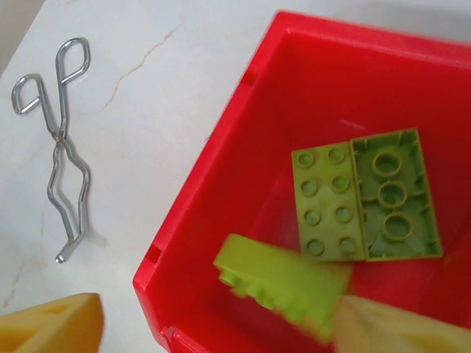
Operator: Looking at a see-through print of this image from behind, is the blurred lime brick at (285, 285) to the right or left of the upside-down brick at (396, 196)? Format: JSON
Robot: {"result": "right"}
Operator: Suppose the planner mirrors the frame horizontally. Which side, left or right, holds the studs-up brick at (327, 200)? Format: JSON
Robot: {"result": "left"}
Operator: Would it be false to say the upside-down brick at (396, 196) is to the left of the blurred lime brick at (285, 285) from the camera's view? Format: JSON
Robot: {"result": "yes"}
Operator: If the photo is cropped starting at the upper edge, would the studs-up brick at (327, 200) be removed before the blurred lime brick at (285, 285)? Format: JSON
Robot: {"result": "yes"}
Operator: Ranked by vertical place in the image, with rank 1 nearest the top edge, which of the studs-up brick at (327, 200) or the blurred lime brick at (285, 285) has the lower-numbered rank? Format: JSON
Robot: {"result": "the studs-up brick"}
